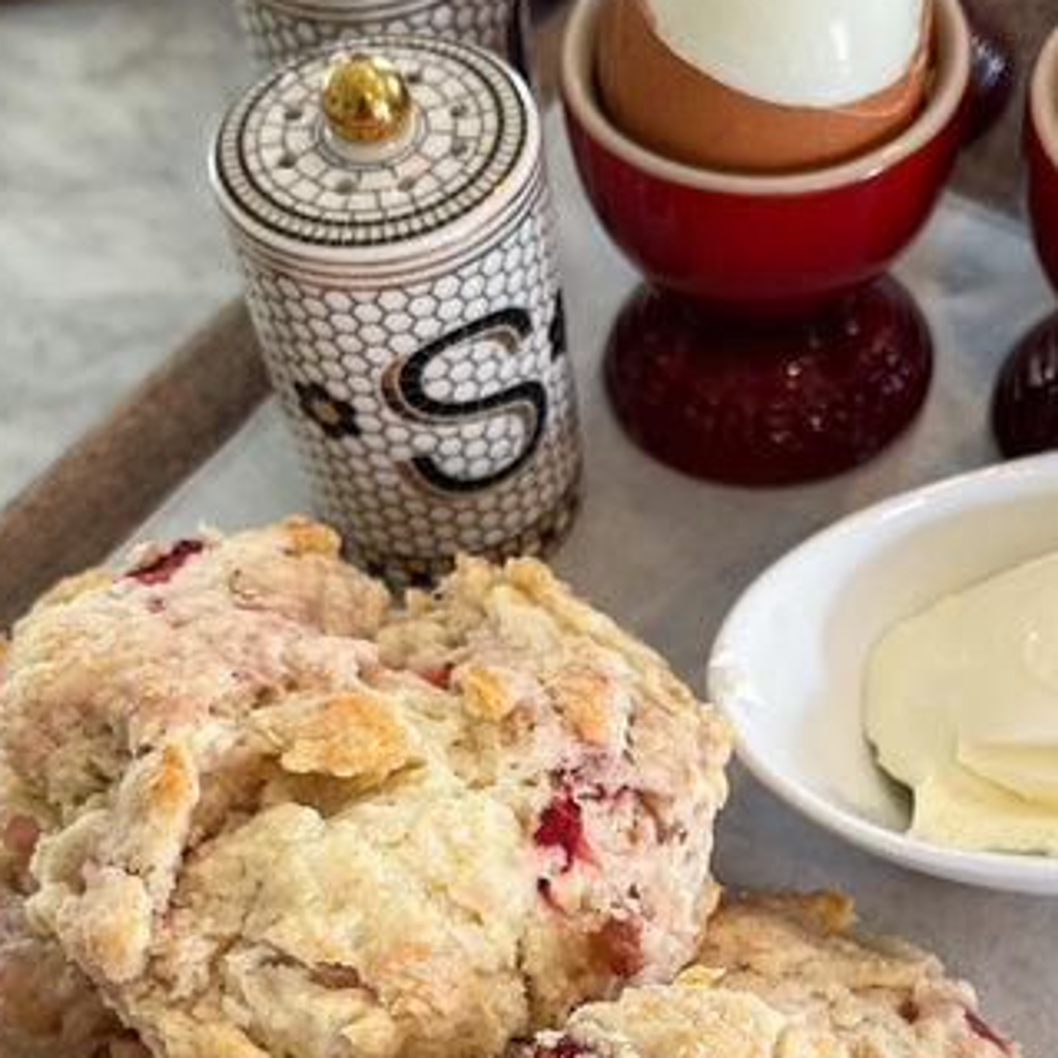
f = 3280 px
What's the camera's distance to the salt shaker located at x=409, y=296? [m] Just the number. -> 0.409
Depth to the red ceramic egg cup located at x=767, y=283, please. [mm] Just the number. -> 432
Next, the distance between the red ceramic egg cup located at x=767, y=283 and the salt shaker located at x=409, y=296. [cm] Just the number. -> 5.1
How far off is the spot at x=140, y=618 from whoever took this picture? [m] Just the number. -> 0.384
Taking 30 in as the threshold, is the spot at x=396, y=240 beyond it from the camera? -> No
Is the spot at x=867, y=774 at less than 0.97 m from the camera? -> Yes
